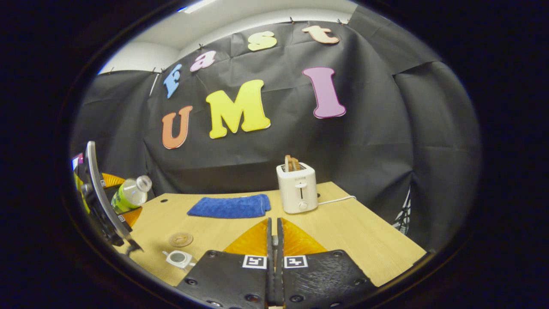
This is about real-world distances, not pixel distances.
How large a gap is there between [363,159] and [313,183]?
318mm

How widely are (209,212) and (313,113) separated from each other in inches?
24.50

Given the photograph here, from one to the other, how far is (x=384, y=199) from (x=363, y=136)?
1.223 ft

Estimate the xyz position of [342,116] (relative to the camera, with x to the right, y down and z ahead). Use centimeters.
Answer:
(29.6, -24.3, 50.1)

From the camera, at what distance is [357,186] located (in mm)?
567

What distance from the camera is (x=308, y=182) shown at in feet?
1.331

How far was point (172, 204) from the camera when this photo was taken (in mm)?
611

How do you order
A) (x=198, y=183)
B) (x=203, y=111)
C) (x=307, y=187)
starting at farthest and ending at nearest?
(x=198, y=183)
(x=203, y=111)
(x=307, y=187)

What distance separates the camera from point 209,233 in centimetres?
36.6

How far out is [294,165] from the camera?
1.594 ft

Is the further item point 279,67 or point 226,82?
point 226,82

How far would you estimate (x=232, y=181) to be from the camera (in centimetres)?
70.6

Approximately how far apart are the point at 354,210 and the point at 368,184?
26.9 centimetres

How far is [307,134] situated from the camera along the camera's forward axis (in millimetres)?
567

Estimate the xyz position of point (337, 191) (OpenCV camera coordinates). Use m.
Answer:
(0.271, 0.109, 0.532)

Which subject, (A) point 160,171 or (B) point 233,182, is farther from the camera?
(A) point 160,171

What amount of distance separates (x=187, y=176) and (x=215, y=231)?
537mm

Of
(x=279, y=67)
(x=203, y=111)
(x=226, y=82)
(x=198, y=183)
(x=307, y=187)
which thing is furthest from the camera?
(x=198, y=183)

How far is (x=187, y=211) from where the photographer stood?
0.500m

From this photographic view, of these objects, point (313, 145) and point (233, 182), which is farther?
point (233, 182)

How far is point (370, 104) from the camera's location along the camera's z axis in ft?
1.493

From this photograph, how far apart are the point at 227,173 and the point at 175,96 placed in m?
0.783

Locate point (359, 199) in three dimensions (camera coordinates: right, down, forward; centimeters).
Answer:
(42.5, 17.3, 57.3)
